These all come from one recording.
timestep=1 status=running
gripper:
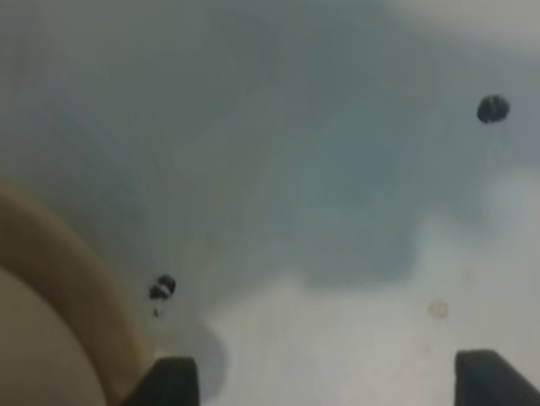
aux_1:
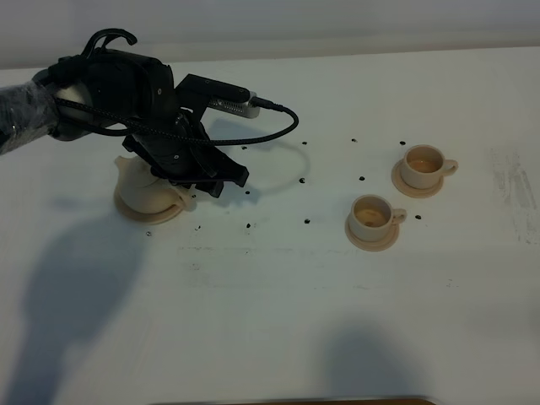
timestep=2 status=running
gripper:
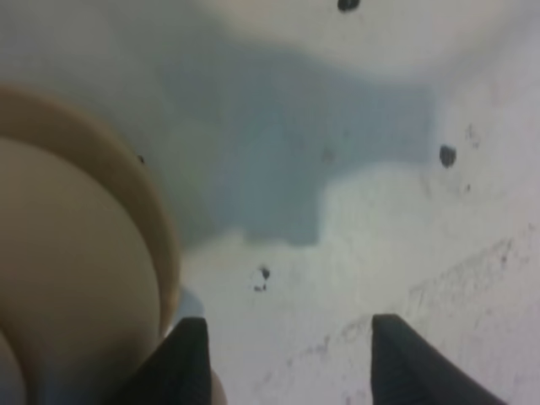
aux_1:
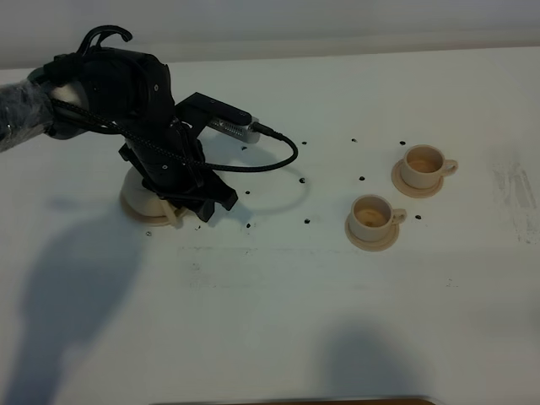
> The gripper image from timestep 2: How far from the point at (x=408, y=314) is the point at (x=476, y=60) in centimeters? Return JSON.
{"answer_cm": 8.6}
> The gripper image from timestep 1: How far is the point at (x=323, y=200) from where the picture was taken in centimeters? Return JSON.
{"answer_cm": 17.2}
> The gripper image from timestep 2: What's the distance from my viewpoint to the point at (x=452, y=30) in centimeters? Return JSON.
{"answer_cm": 15.3}
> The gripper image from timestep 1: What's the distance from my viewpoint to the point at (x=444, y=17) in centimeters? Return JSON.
{"answer_cm": 17.0}
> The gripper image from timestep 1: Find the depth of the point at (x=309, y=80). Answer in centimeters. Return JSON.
{"answer_cm": 17.1}
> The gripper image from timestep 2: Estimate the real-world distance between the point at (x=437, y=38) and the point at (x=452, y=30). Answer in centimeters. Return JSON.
{"answer_cm": 0.5}
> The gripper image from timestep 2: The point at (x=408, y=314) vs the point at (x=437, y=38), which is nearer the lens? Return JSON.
{"answer": "point at (x=437, y=38)"}
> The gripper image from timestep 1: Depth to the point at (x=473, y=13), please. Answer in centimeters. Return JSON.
{"answer_cm": 17.0}
